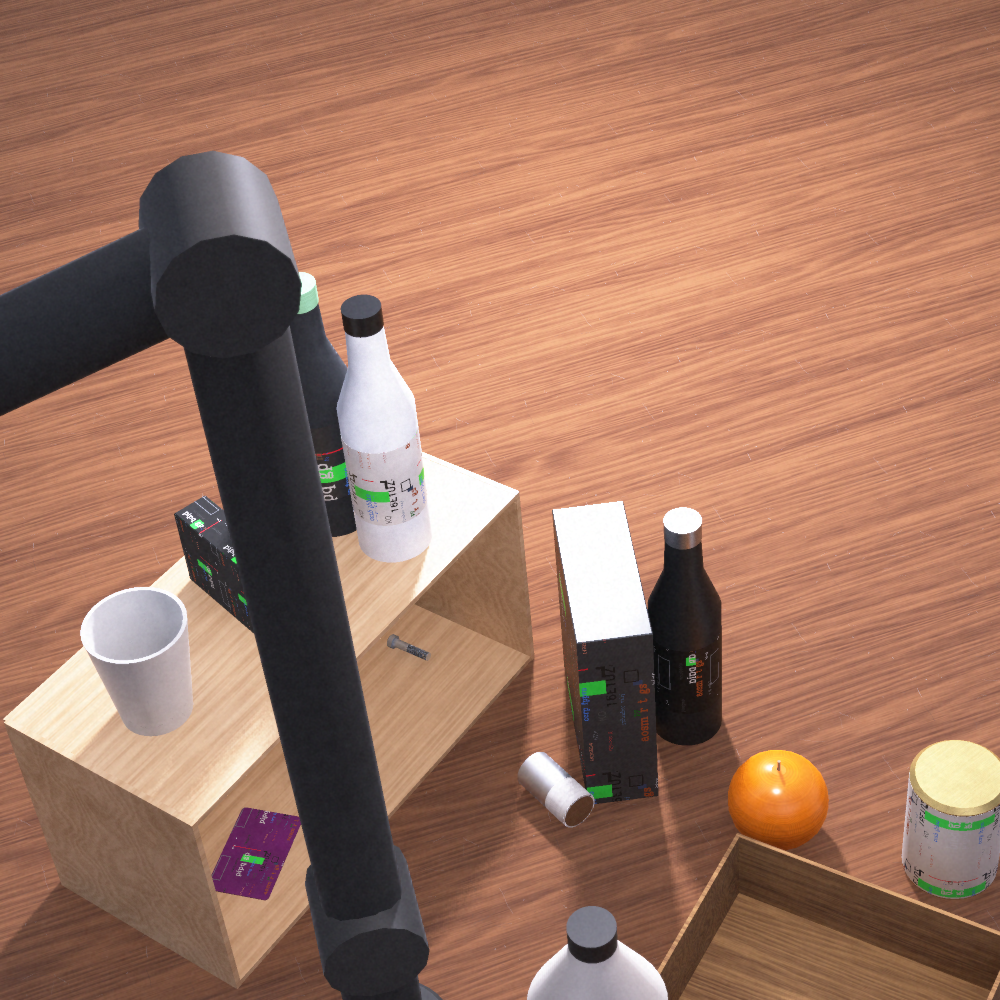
Input: Is it the bolt at pixel [407, 647] or the box at pixel [607, 651] that's closer to the camera? Tell me briefly.
Output: Pretty sure it's the box.
Input: From the camera, how far is the point at [207, 252]? Tell me briefly.
Output: Depth: 1.0 m.
Input: whether the point at [742, 175] is farther from the viewer than the card at pixel [255, 853]
Output: Yes
Input: I'd like the distance from the camera to the battery at pixel [555, 789]. Tell me briefly.
Output: That's 1.6 m.
Input: Estimate how far from the lens the point at [129, 229] is. Tell me briefly.
Output: The point at [129, 229] sits about 2.4 m away.
